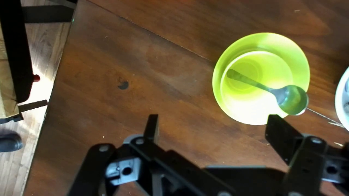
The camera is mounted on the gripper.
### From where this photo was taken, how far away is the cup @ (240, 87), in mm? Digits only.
300

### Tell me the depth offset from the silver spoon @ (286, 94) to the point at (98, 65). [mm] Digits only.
126

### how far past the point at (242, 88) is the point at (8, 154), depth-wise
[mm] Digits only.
1134

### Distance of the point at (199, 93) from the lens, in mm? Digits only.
320

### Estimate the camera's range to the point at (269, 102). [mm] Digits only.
259

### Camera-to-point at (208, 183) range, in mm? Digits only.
75

